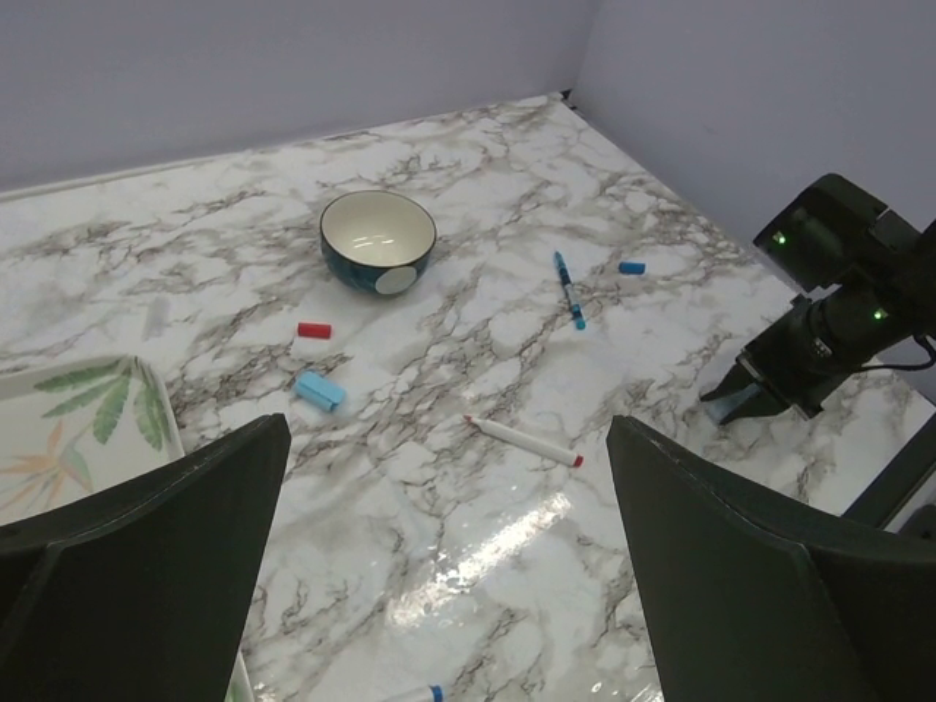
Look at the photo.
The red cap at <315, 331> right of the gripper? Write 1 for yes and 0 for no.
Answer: 0
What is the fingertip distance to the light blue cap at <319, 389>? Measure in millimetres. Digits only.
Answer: 362
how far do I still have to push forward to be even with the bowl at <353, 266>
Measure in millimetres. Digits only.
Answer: 322
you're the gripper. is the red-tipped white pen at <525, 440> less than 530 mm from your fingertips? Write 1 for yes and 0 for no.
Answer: 1
